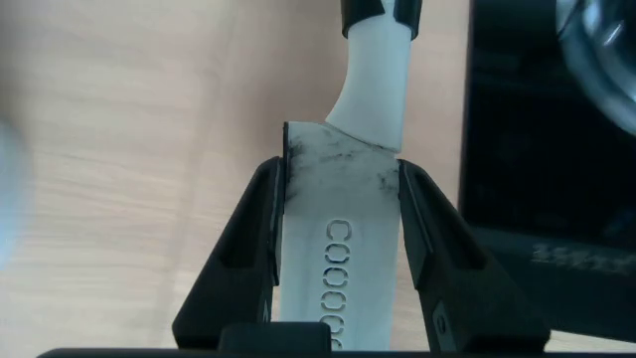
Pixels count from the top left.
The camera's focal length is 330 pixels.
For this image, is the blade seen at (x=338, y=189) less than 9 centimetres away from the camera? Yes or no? No.
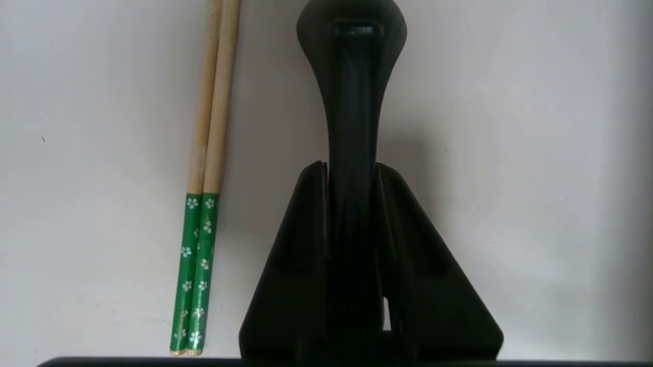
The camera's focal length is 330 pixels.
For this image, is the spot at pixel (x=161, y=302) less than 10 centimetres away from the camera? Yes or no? No.
